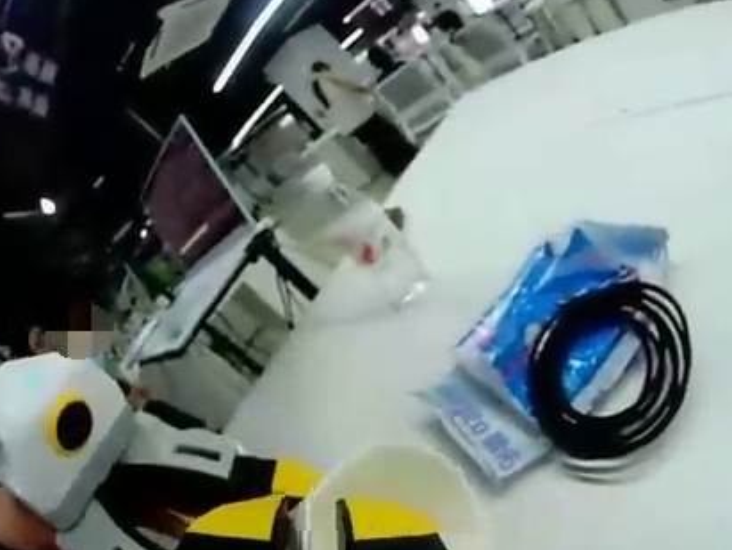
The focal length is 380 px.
camera distance: point [312, 127] less than the blue packet at [544, 321]? (yes/no) No
Tell me which of point [259, 80] and point [278, 258] sits nearer to the lens. Point [278, 258], it seems.
Please determine whether point [383, 483] is closer to the camera than point [430, 97]. (yes/no) Yes
Depth of point [6, 392] from the viewer? Approximately 3.8in.
I want to know how far point [394, 387] is from the camera. That's 13.4in.
How long would a straight line from point [312, 127] to point [383, 483] be? Looks like 193.8in.
